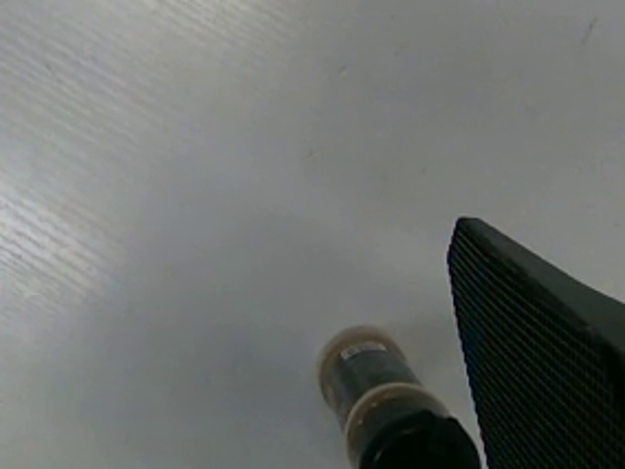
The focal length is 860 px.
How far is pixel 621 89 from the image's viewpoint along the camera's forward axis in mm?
387

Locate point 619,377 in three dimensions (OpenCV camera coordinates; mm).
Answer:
(29, 13, 86)

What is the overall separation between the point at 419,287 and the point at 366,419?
3.72 inches

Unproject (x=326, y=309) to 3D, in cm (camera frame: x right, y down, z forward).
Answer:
(0.6, 3.2, 38.6)

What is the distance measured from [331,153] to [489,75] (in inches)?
3.04

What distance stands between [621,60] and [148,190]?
21.6 cm

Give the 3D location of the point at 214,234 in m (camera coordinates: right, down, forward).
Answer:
(-0.043, -0.001, 0.373)

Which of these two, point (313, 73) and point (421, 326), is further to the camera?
point (421, 326)

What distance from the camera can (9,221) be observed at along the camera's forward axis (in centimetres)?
35.9

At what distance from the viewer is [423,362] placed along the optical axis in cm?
39.6

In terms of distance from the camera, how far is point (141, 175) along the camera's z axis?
0.364m

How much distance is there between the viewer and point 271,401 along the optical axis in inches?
15.34

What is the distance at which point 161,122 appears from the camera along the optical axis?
14.21 inches

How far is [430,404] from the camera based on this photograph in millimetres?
306

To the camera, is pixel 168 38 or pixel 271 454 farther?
pixel 271 454

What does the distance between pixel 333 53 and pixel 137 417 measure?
0.179m

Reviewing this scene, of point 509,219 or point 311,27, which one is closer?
point 311,27

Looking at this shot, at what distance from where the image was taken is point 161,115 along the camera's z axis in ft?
1.182

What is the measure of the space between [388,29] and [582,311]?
11.06 inches

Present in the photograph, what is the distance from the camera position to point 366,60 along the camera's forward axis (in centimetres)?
36.9

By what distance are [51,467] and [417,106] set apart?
0.223 metres
